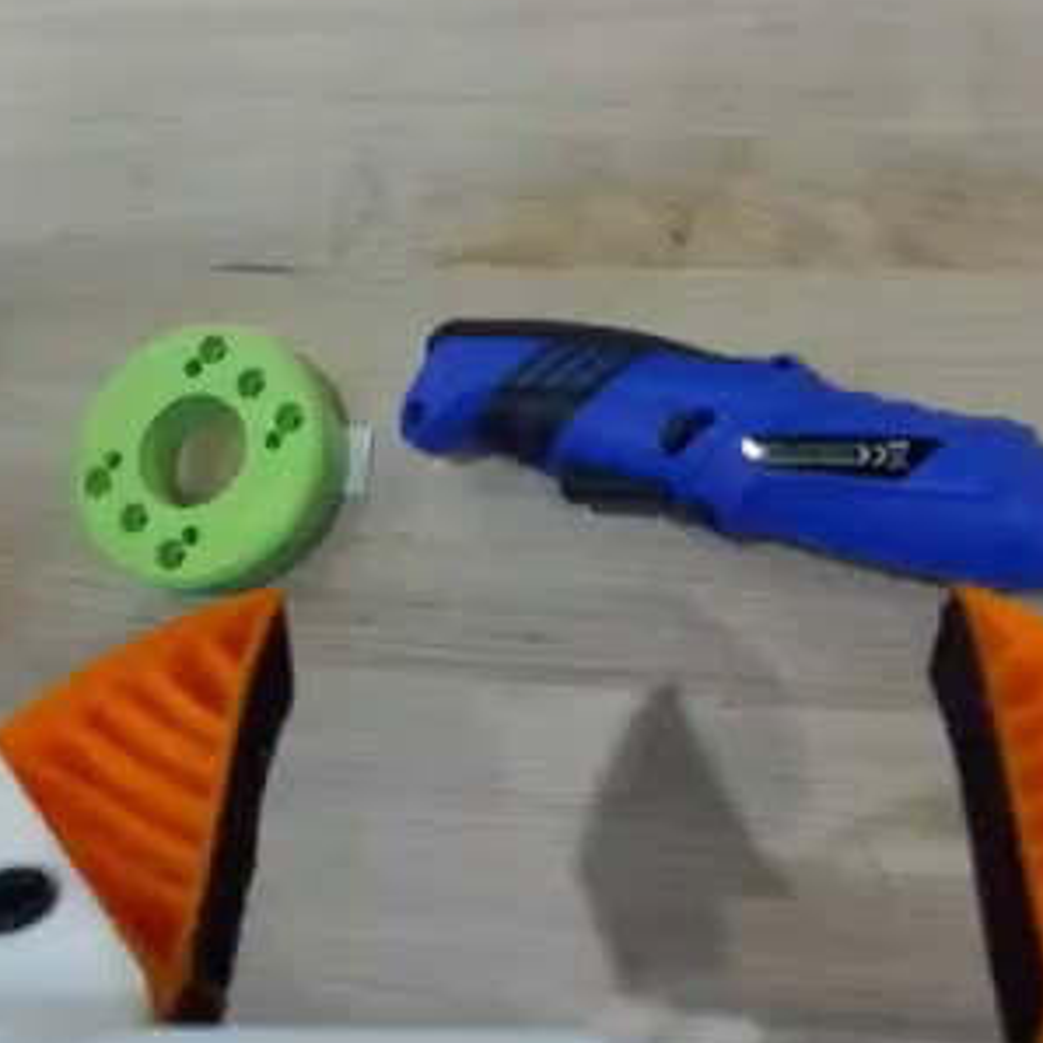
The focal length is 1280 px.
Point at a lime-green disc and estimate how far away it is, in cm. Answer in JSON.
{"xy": [190, 540], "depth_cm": 41.6}
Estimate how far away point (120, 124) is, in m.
0.473
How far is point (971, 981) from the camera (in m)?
0.353
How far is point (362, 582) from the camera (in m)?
0.415
